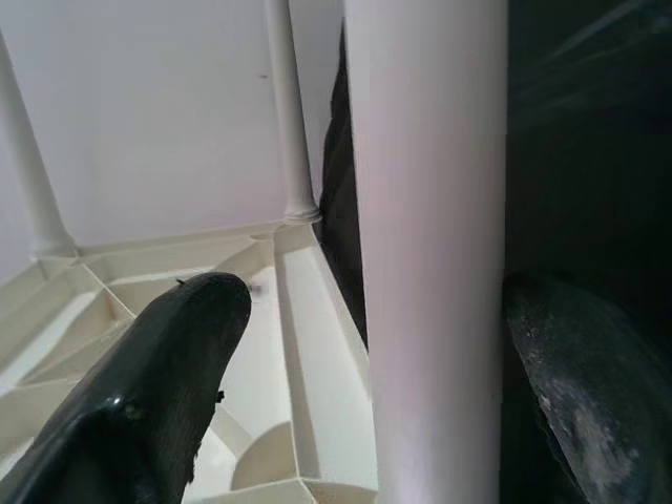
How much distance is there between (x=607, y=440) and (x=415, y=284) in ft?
0.134

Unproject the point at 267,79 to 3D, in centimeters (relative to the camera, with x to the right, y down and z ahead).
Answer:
(-10.6, -25.1, 63.8)

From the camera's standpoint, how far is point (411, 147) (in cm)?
8.2

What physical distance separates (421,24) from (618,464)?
0.077 metres

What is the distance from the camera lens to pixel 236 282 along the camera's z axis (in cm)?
9.7

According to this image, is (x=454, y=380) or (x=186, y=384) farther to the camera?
(x=454, y=380)

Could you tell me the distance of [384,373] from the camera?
101 millimetres

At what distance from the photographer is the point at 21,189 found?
492 mm

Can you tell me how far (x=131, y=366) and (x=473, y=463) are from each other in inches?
3.14

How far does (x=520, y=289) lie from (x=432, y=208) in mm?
28

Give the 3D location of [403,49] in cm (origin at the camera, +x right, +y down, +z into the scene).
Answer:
(1.2, -3.6, 7.8)

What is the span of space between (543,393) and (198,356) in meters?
0.063

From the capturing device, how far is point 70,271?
442 mm

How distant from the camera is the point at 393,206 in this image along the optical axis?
0.285 feet

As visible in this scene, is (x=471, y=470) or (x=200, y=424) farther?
(x=471, y=470)

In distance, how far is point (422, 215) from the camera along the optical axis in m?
0.084

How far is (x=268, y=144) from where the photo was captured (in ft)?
2.147

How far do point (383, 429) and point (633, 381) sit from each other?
6.1 centimetres

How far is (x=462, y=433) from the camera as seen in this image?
0.097 m

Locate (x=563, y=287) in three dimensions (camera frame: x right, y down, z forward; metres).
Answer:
(0.043, 0.008, 0.082)
